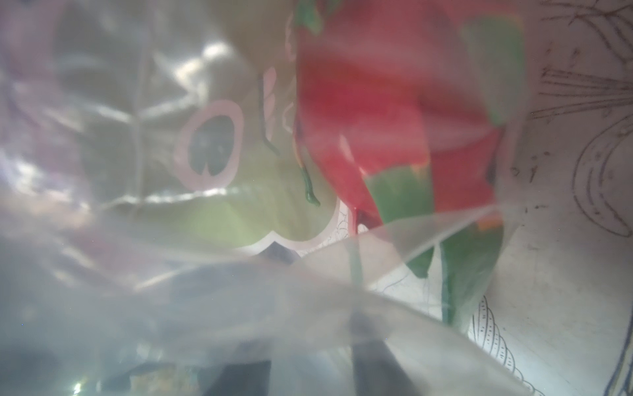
Input: Work out whether point (x=273, y=342) or point (x=489, y=295) is the more distant one. Reply in plain English.
Output: My answer is point (x=489, y=295).
Input: What's the straight distance from point (x=366, y=311) over to point (x=365, y=367)? A rough figure will do. Reply in plain English.
Output: Around 6 cm.
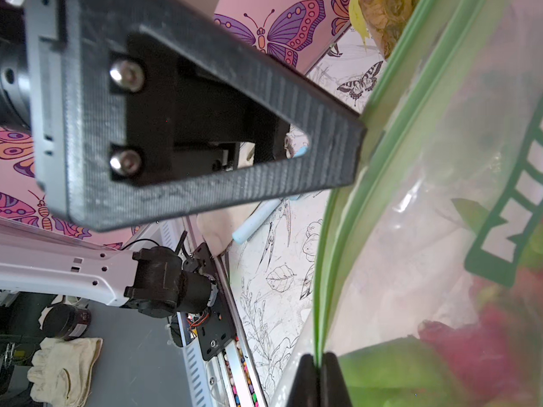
Input: Work out whether point (x=254, y=51) or point (x=290, y=375) is the more distant one. Reply in plain English.
Output: My answer is point (x=290, y=375).
Input: What's the straight distance from point (x=132, y=281) over to point (x=0, y=272)? A rough figure will do. Reply in plain English.
Output: Around 13 cm.
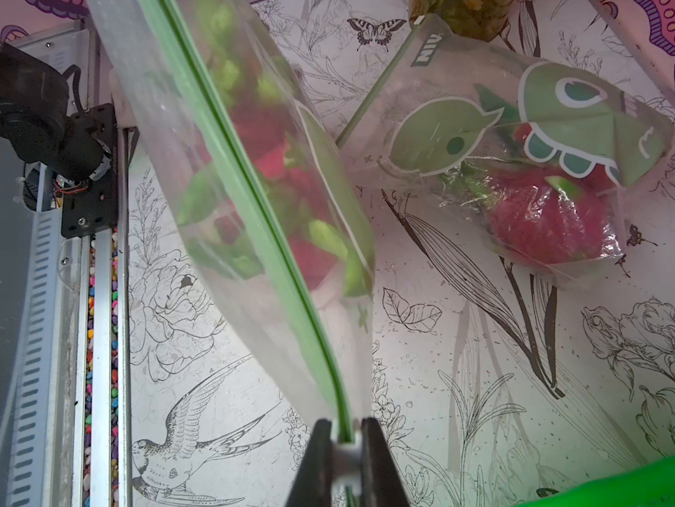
Input: Work out whether point (x=61, y=125) or point (x=70, y=24) is the more distant one. Reply in plain English.
Output: My answer is point (x=70, y=24).
Input: What's the straight distance from point (x=616, y=411) over to point (x=70, y=24)? A rough figure will do. Reply in plain English.
Output: Around 95 cm.
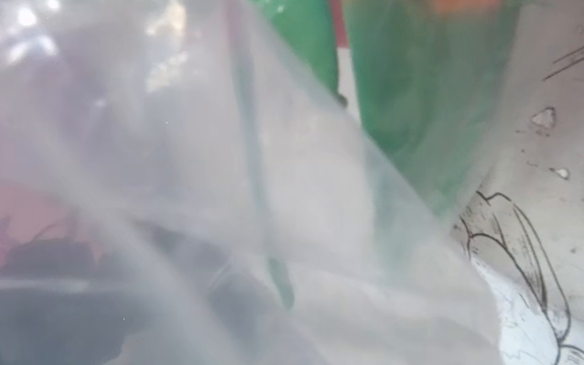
Input: Work out whether point (x=572, y=26) or point (x=576, y=327) is the more distant one. Reply in plain English.
Output: My answer is point (x=576, y=327).
Input: What's the straight distance from point (x=505, y=303) over to point (x=557, y=202)? A rough figure will do. Reply in plain English.
Output: Around 4 cm.
